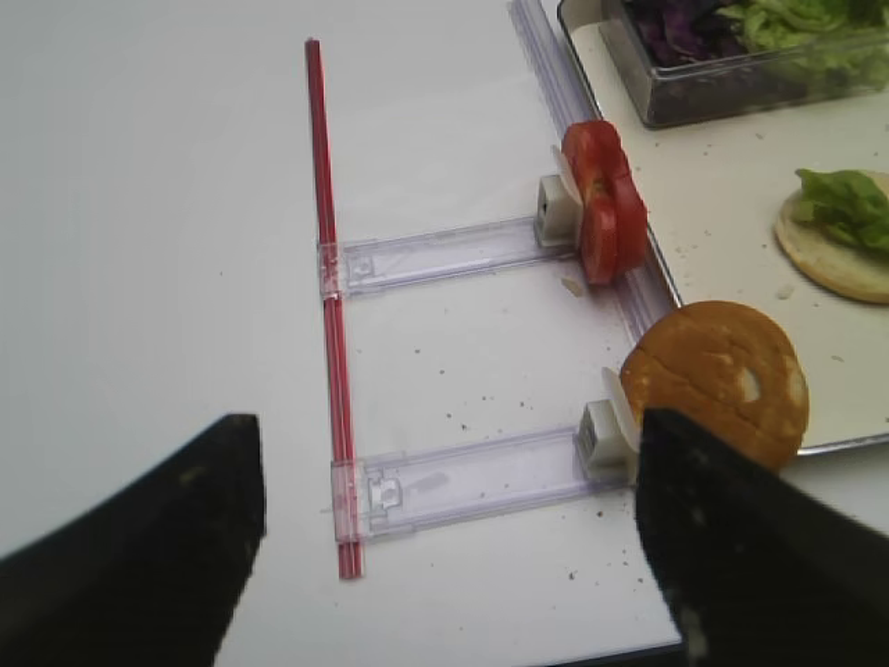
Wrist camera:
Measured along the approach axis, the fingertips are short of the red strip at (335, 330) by 25.2 centimeters.
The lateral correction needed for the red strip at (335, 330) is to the left.
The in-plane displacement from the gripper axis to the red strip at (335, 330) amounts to 6.2 centimeters left and 8.7 centimeters down.
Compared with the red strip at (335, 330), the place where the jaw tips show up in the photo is lower.
